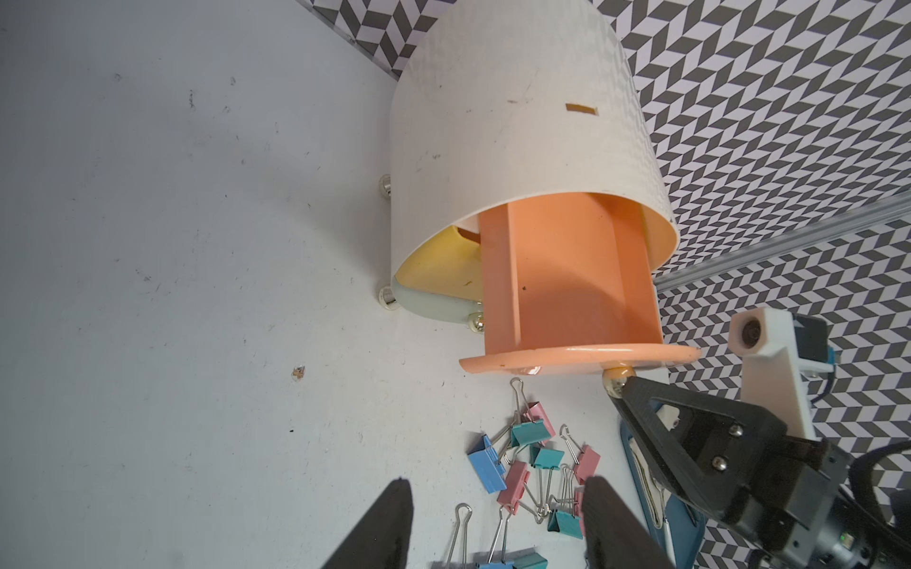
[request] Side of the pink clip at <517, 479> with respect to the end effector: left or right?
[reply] right
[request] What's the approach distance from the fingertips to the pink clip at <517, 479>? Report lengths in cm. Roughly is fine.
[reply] about 19 cm
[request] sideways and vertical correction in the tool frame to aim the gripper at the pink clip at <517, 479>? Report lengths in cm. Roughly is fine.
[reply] 4 cm right / 27 cm down
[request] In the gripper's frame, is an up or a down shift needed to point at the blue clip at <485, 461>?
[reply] down
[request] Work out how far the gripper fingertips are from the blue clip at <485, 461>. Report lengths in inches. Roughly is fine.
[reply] about 11 in
